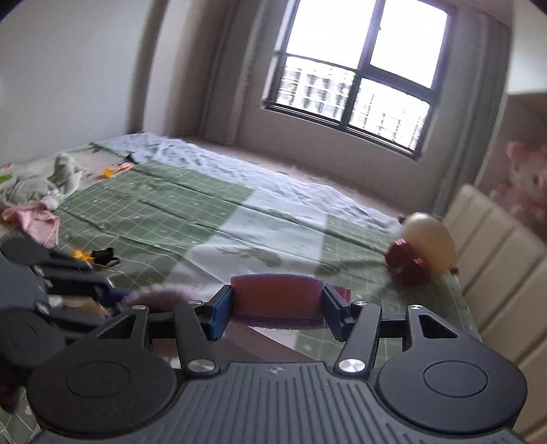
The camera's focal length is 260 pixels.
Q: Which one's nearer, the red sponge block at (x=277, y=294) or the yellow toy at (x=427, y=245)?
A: The red sponge block sits closer.
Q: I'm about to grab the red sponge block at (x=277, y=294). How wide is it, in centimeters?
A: Around 2.7 centimeters across.
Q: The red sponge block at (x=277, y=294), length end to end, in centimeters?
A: It comes to about 4.2 centimeters.
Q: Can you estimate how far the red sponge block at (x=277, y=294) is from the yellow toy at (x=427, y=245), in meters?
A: It comes to 0.696 meters.
